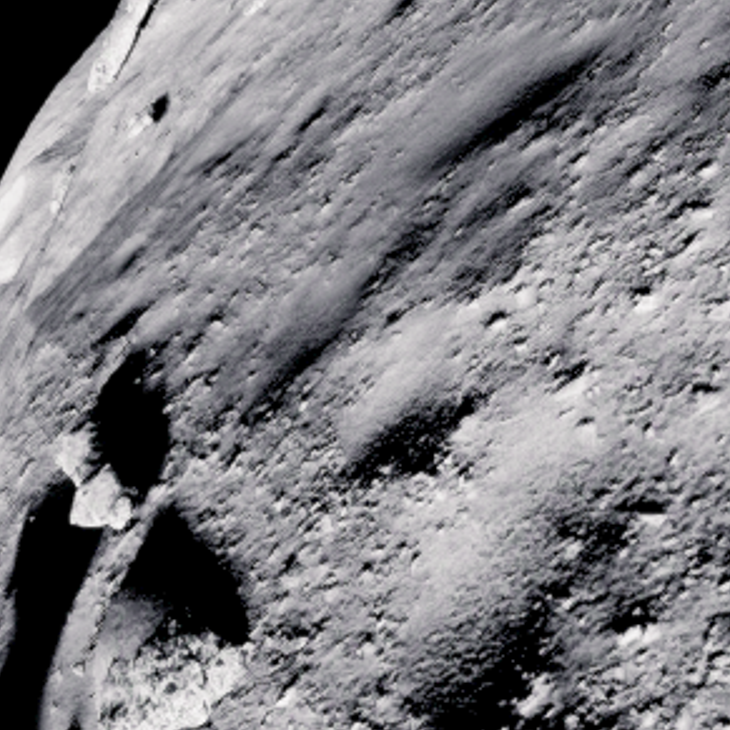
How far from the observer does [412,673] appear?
2.66 meters

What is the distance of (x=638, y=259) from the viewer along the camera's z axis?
2771 mm

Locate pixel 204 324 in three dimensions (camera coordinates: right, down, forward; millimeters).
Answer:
(-1107, -299, 5572)

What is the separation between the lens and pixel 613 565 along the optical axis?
90.6 inches

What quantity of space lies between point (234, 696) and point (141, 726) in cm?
46

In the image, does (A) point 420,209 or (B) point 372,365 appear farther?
(A) point 420,209

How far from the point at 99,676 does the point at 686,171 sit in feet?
10.7

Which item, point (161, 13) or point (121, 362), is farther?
point (161, 13)

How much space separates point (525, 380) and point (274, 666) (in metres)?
1.44

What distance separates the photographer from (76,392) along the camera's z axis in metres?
6.63

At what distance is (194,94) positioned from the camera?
10116mm

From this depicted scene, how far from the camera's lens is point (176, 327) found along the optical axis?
589 centimetres

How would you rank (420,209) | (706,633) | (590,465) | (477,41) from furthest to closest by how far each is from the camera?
(477,41), (420,209), (590,465), (706,633)

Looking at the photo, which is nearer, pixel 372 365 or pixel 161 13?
pixel 372 365

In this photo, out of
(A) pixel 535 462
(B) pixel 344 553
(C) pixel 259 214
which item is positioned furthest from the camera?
(C) pixel 259 214

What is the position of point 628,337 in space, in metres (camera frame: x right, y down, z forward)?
(0.87, -0.10, 2.64)

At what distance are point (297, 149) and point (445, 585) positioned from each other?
14.6 feet

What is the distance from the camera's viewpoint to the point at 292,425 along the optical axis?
3968 millimetres

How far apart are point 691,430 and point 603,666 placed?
27.1 inches

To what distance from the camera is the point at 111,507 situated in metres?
4.53

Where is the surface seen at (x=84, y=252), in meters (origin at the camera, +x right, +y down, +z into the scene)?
(-4.08, -1.68, 11.67)

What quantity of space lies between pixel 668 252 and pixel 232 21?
946 cm

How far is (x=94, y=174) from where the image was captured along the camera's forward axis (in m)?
12.7
